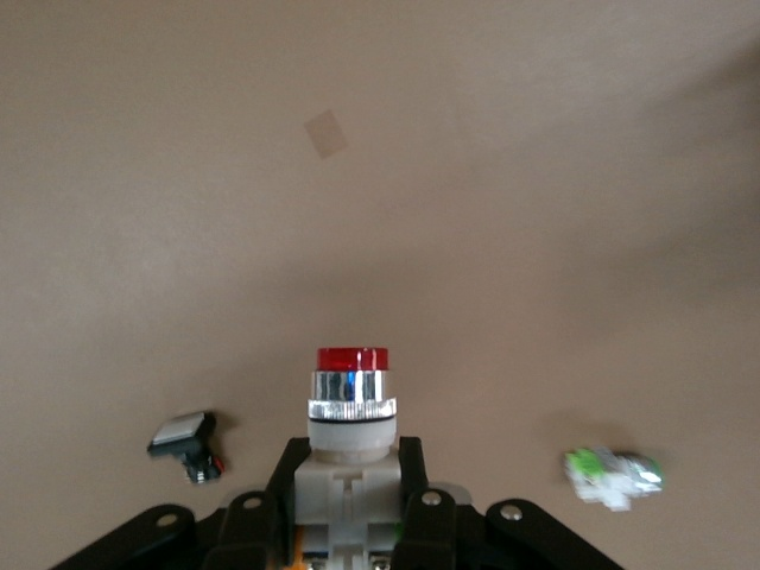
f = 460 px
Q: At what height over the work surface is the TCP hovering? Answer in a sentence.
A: I'd estimate 21.0 cm.
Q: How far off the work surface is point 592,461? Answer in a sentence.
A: It's 1.7 cm up.
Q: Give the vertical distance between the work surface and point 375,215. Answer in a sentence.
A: Its height is 0.0 cm.
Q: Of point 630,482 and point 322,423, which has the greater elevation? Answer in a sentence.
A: It's point 322,423.
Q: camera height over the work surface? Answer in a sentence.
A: It's 35.2 cm up.
